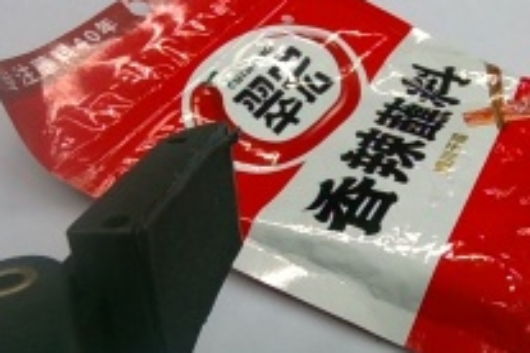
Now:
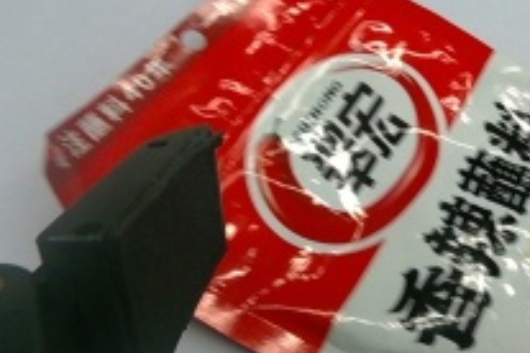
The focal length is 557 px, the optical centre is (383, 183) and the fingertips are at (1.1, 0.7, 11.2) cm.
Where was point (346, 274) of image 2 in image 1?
[269, 188]
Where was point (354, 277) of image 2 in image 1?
[275, 189]
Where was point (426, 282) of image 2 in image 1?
[340, 188]
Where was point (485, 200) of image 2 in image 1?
[398, 131]
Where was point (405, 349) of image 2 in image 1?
[317, 236]
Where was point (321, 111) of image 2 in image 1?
[253, 67]
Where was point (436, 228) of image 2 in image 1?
[352, 150]
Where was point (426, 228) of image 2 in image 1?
[343, 150]
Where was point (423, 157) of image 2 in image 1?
[344, 101]
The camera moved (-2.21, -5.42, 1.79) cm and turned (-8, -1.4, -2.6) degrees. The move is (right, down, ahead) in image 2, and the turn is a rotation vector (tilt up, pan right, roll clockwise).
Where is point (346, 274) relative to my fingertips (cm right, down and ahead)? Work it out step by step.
Match in image 1: (269, 188)
Lens distortion: small
Corrected for the turn = (269, 188) rotated by (8, 1.4, 2.6) degrees = (284, 105)
Disparity in y = 105 - 274 = -169 px
Pixels from centre = 105 - 183 = -78 px
Depth = (focal length * move down - pixels from centre * move ahead) / disparity = (557 * (-5.42) - (-78) * 1.79) / (-169) = (-3018.94 - (-139.62)) / (-169) = -2879.32 / (-169) = 17.0 cm
Right of the camera = (x - centre x) * depth / focal length = (346 - 383) * 17.0 / 557 = -1.1 cm
Down from the camera = (y - centre y) * depth / focal length = (274 - 183) * 17.0 / 557 = 2.8 cm
From the fingertips = (right, down, depth) - fingertips = (-1.1, 2.8, 17.0) - (1.1, 0.7, 11.2) = (-2.2, 2.1, 5.8) cm
Between the fingers? no
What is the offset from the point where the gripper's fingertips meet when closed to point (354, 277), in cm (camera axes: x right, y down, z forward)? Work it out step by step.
Match in image 1: (275, 189)
Lens distortion: small
Corrected for the turn = (275, 189) rotated by (8, 1.4, 2.6) degrees = (290, 106)
Disparity in y = 106 - 277 = -171 px
Pixels from centre = 106 - 183 = -77 px
Depth = (focal length * move down - pixels from centre * move ahead) / disparity = (557 * (-5.42) - (-77) * 1.79) / (-171) = (-3018.94 - (-137.83)) / (-171) = -2881.11 / (-171) = 16.8 cm
Right of the camera = (x - centre x) * depth / focal length = (354 - 383) * 16.8 / 557 = -0.9 cm
Down from the camera = (y - centre y) * depth / focal length = (277 - 183) * 16.8 / 557 = 2.8 cm
From the fingertips = (right, down, depth) - fingertips = (-0.9, 2.8, 16.8) - (1.1, 0.7, 11.2) = (-2.0, 2.1, 5.6) cm
Between the fingers? no
